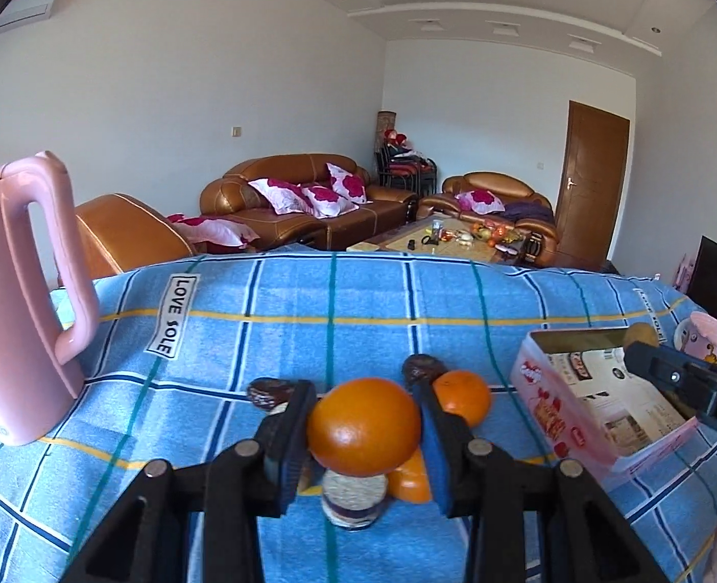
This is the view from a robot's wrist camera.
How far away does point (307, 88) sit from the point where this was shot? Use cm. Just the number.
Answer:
274
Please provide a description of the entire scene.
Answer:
A black gripper holds an orange fruit above a surface covered with a blue checked cloth, with more fruit, a pink pitcher-like object and an open pink box nearby. Behind it is a living room with brown leather sofas, pink and white cushions and a low table covered with various items. A brown door stands in the far wall.
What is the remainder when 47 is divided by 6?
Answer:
The remainder is 5.
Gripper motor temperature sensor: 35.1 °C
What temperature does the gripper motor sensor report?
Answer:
The gripper motor sensor reports 35.1 °C.
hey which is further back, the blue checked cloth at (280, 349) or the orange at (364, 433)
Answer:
blue checked cloth
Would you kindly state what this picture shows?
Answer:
The picture shows a robotic gripper grasping an orange fruit over a blue checked cloth in a living room.
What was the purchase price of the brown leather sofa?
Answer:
The price of the sofa cannot be determined from the photo.
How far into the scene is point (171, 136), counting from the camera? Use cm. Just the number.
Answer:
177
